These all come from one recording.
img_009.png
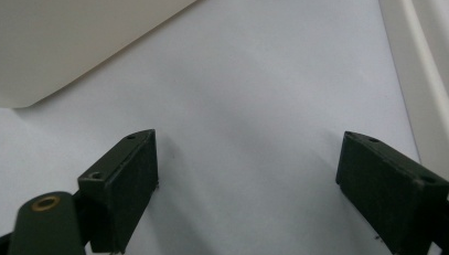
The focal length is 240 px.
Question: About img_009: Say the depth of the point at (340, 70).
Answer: 5.2 inches

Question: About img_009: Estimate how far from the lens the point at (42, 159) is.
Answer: 4.4 inches

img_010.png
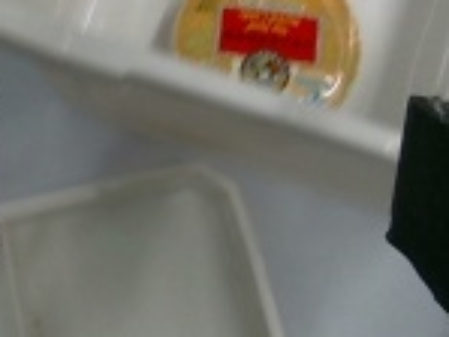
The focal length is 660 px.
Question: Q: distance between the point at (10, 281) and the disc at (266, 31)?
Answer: 5.4 inches

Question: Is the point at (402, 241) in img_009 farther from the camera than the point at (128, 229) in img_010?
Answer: no

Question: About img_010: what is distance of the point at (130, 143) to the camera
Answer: 10.4 inches

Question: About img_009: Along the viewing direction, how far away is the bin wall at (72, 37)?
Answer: 4.2 inches

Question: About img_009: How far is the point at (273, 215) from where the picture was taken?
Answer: 3.9 inches

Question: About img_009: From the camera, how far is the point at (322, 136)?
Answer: 4.5 inches

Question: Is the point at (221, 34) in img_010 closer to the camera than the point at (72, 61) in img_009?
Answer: no

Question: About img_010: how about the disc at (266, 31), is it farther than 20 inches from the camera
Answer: no

